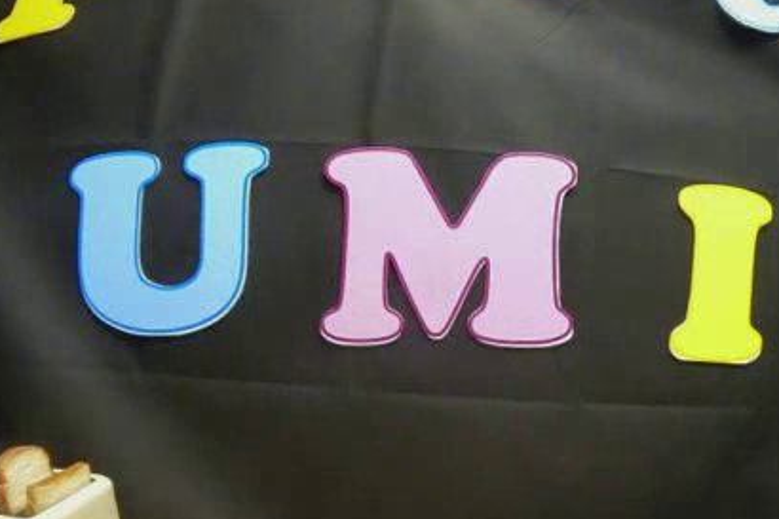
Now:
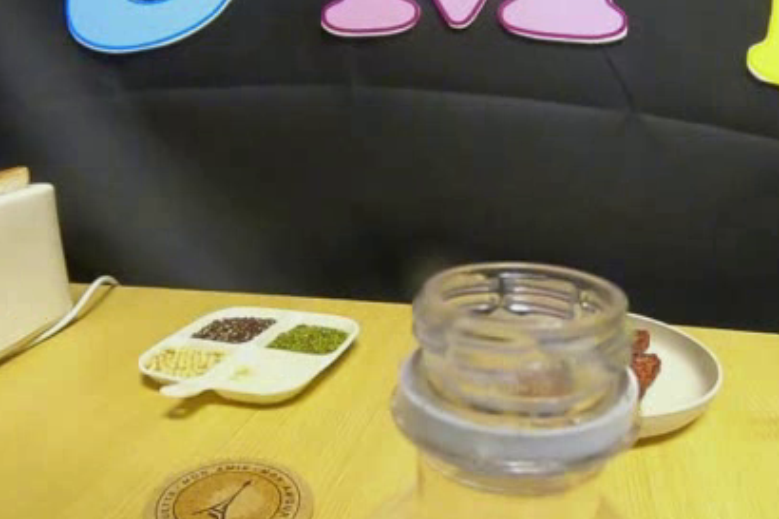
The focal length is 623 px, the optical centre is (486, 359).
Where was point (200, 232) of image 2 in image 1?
[218, 499]
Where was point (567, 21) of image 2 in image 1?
[524, 329]
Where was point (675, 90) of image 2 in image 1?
[611, 379]
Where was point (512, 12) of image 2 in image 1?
[479, 322]
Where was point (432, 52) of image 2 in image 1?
[414, 357]
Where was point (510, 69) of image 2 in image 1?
[478, 373]
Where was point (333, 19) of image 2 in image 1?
[331, 329]
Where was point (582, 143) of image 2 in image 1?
[536, 428]
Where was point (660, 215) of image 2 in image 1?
[600, 478]
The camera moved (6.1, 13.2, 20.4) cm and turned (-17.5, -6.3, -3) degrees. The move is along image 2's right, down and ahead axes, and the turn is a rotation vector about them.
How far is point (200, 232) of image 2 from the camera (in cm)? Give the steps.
Match in image 1: (218, 499)
Lens distortion: too large to triangulate
Estimated depth ≈ 71.9 cm
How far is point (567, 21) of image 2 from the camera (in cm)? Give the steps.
Match in image 1: (524, 329)
Lens distortion: too large to triangulate
Estimated depth ≈ 60.3 cm
